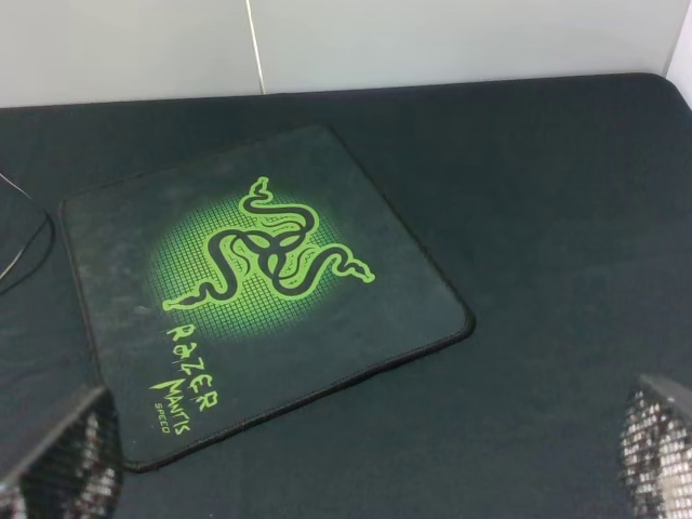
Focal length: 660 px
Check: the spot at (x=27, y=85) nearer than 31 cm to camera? No.
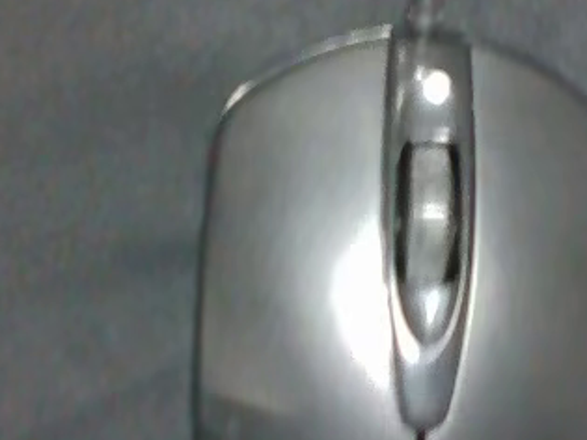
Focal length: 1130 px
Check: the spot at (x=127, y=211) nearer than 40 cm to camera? Yes.
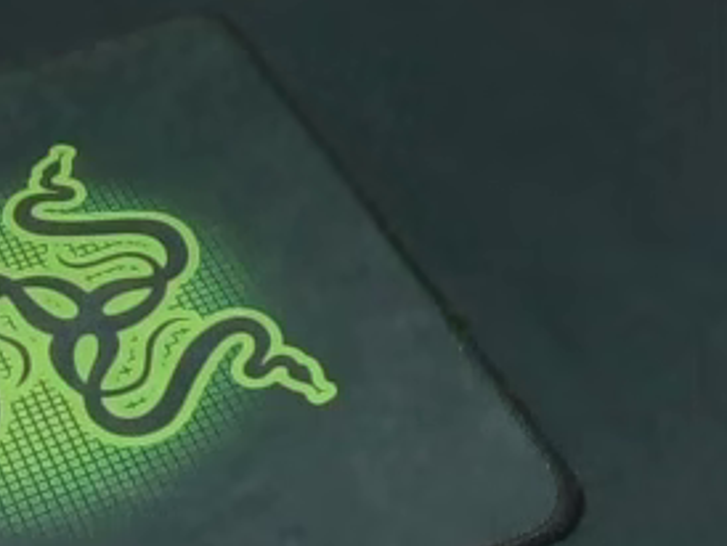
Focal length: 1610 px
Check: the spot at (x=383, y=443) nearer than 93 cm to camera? Yes.
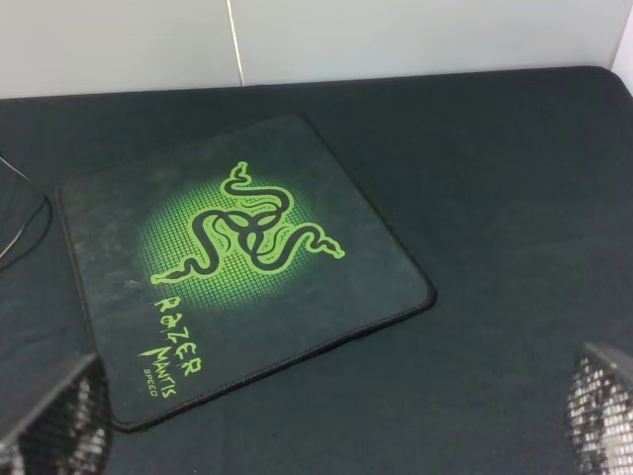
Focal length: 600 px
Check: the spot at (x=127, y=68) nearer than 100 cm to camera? Yes.
